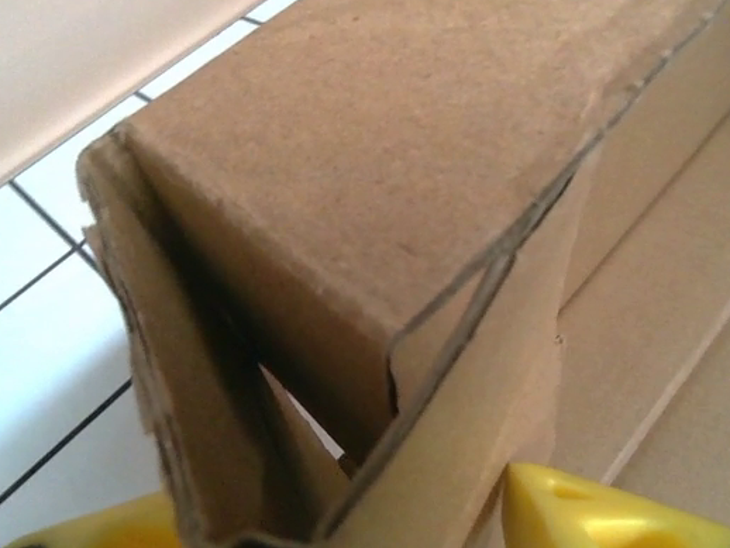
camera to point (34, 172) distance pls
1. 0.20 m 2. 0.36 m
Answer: 2
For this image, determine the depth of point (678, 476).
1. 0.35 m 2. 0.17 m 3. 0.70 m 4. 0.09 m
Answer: 2
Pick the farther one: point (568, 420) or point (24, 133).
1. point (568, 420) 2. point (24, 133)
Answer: 2
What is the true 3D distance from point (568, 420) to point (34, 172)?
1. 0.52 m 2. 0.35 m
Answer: 2
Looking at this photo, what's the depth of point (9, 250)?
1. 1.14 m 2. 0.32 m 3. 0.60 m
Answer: 2
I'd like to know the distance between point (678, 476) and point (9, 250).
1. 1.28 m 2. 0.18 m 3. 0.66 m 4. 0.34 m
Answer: 4
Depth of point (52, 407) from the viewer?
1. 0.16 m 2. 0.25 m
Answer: 2
